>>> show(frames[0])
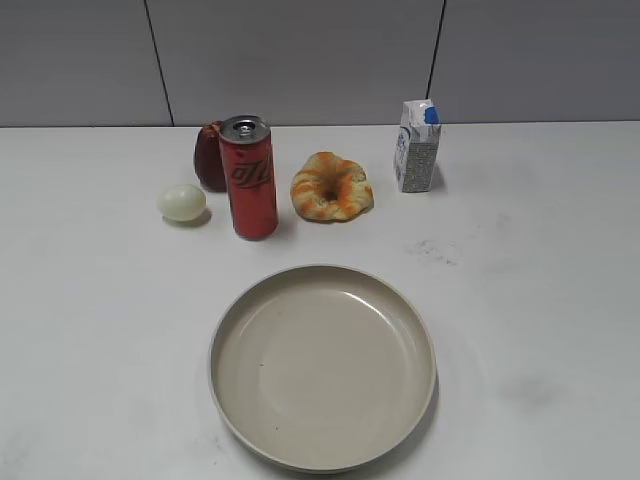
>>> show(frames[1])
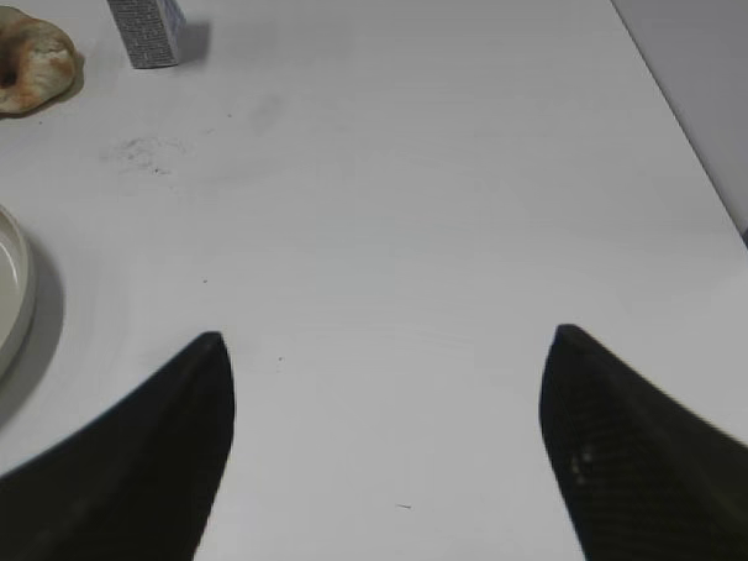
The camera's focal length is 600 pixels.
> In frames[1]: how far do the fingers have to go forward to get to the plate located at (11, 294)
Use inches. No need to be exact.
9 in
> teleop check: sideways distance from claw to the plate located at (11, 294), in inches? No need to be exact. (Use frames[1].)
left 9 in
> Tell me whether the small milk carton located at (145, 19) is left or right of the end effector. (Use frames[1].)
left
